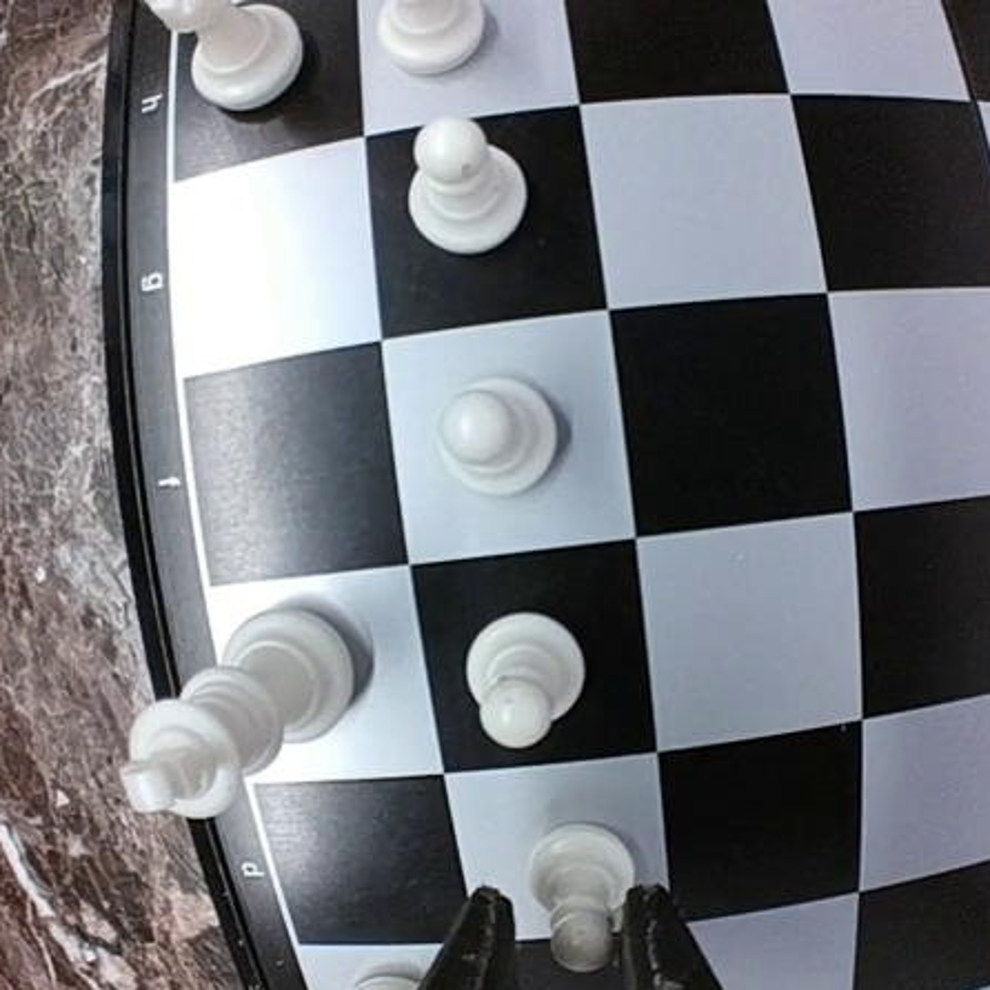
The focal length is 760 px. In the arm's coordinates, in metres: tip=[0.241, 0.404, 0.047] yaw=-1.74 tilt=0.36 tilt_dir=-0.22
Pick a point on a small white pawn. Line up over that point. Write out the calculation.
Small white pawn: at (578, 866)
Where the gripper would land: (567, 880)
Offset right in the image: about 0.001 m
Offset up in the image: about 0.003 m
Image right, in the arm's axes = (cos(yaw), sin(yaw)) = (cos(-1.74), sin(-1.74)) = (-0.168, -0.986)
Image up, in the arm's axes = (-sin(yaw), cos(yaw)) = (0.986, -0.168)
Move = offset right * image right + offset up * image up = 0.001 * (-0.168, -0.986) + 0.003 * (0.986, -0.168) = (0.003, -0.001) m
New position = tip + move = (0.241, 0.404) + (0.003, -0.001) = (0.244, 0.403) m
Length of the move = sqrt(0.003^2 + (-0.001)^2) = 0.003 m
Lined up already (within 0.02 m)? 0.003 < 0.02, so yes
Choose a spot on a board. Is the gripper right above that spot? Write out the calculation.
Board: at (893, 300)
Where the gripper would land: (567, 880)
Offset right in the image: about 0.047 m
Offset up in the image: about 0.084 m
Image right, in the arm's axes = (cos(yaw), sin(yaw)) = (cos(-1.74), sin(-1.74)) = (-0.168, -0.986)
Image up, in the arm's axes = (-sin(yaw), cos(yaw)) = (0.986, -0.168)
Move = offset right * image right + offset up * image up = 0.047 * (-0.168, -0.986) + 0.084 * (0.986, -0.168) = (0.075, -0.060) m
New position = tip + move = (0.241, 0.404) + (0.075, -0.060) = (0.316, 0.344) m
Length of the move = sqrt(0.075^2 + (-0.060)^2) = 0.096 m
Lined up (within 0.02 m)? 0.096 >= 0.02, so no
